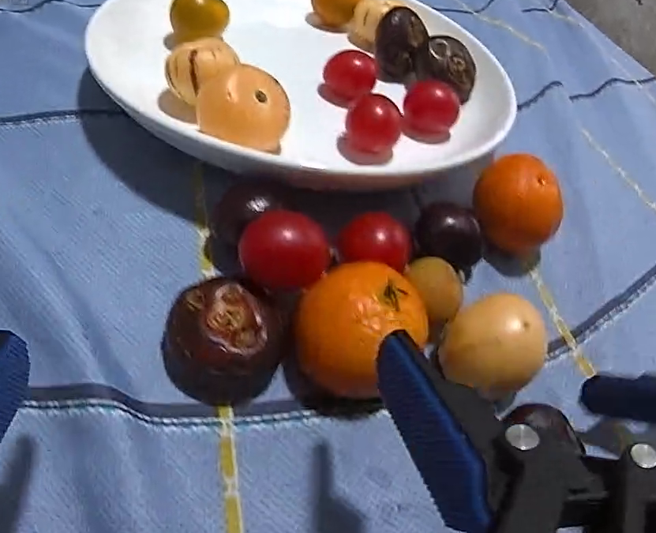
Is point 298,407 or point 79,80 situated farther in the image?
point 79,80

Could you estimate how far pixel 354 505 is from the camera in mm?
148

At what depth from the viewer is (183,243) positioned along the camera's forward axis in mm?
196

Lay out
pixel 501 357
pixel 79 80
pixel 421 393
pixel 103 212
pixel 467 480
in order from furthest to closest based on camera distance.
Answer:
pixel 79 80 > pixel 103 212 > pixel 501 357 > pixel 421 393 > pixel 467 480

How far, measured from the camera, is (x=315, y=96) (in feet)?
0.89

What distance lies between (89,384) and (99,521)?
1.81 inches

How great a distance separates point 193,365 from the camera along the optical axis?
0.488 feet

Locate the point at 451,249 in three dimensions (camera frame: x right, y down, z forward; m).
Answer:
(0.054, -0.006, 0.204)

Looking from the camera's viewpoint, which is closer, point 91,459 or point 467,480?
point 467,480

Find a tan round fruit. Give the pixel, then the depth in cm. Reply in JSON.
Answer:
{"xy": [492, 343], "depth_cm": 16.2}

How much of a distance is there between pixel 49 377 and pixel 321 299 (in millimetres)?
96

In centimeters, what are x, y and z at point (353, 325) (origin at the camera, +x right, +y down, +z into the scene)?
(0.8, 1.8, 15.0)

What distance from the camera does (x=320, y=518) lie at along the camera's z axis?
0.468 ft

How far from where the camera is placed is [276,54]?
0.29m

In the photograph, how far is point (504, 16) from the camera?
42.7cm

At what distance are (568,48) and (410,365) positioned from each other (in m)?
0.47

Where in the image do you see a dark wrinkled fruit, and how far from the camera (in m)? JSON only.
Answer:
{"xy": [223, 336], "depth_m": 0.152}

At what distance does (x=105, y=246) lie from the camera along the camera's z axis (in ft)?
0.60

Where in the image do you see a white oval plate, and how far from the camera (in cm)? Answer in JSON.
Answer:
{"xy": [129, 35], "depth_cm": 25.2}

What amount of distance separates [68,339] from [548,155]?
0.967 ft
